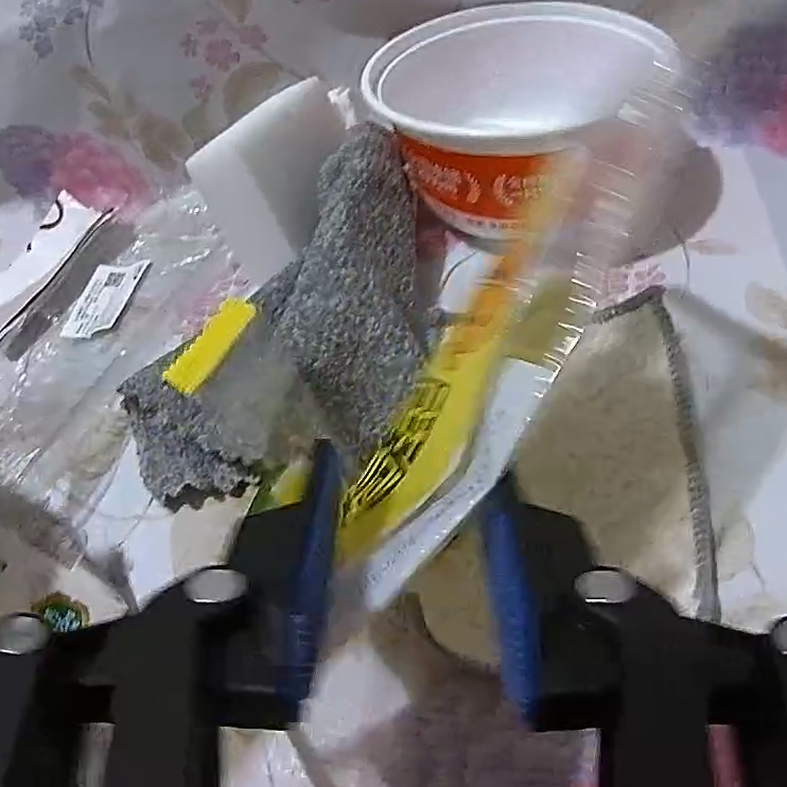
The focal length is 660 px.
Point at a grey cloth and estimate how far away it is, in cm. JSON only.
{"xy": [336, 320], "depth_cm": 22.5}
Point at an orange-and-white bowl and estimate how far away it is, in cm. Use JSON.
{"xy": [484, 95], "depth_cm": 35.2}
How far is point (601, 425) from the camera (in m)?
0.214
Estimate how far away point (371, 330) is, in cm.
22.5
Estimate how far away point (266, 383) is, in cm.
20.4
